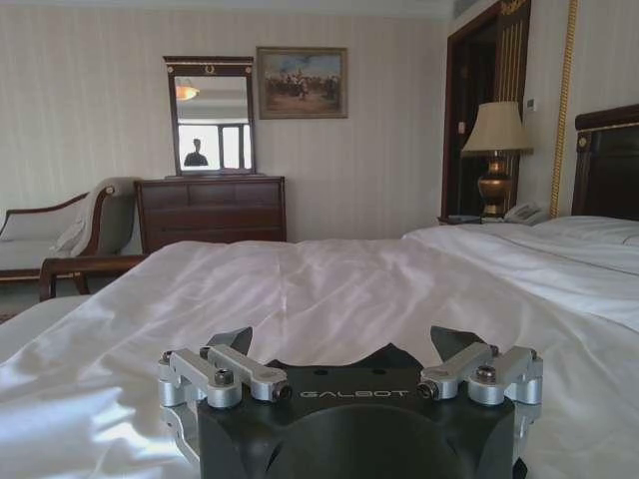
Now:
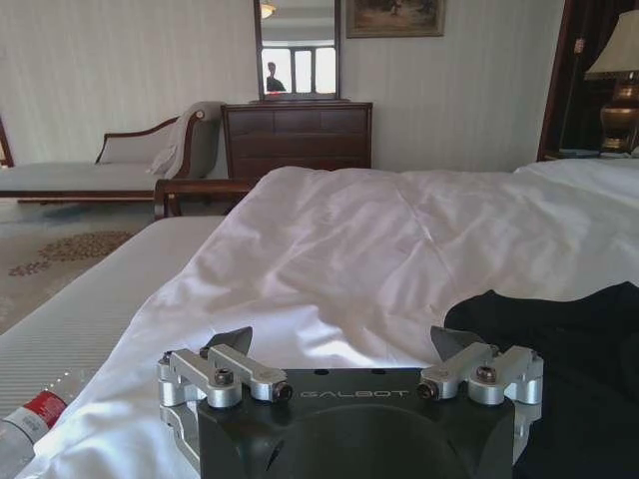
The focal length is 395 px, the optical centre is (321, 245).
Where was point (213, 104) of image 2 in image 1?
[124, 179]
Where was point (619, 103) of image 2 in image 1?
[491, 175]
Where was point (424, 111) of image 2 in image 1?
[336, 183]
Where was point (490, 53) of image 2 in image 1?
[390, 132]
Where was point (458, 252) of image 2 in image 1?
[303, 321]
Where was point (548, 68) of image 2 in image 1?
[440, 145]
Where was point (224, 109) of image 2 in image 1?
[137, 184]
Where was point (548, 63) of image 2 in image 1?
[439, 141]
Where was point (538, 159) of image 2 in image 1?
[441, 223]
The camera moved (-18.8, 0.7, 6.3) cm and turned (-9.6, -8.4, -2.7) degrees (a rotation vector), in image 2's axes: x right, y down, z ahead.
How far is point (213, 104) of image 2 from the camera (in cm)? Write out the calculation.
Match in image 1: (124, 179)
Lens distortion: small
With the camera's turn undone = (124, 179) rotated by (9.6, 8.4, 2.7) degrees = (190, 107)
Parallax in x = 190 − 213 = -23 px
Pixels from centre = 190 − 321 = -131 px
Depth = (focal length × move right − pixels from centre × move ahead) / parallax = (395 × (-18.8) − (-131) × 6.3) / (-23) = (-7426 − (-825.3)) / (-23) = -6600.7 / (-23) = 287.0 cm
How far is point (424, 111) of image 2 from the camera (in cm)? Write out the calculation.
Match in image 1: (336, 183)
Lens distortion: small
With the camera's turn undone = (336, 183) rotated by (9.6, 8.4, 2.7) degrees = (401, 113)
Parallax in x = 401 − 424 = -23 px
Pixels from centre = 401 − 321 = 80 px
Depth = (focal length × move right − pixels from centre × move ahead) / parallax = (395 × (-18.8) − 80 × 6.3) / (-23) = (-7426 − 504) / (-23) = -7930 / (-23) = 344.8 cm
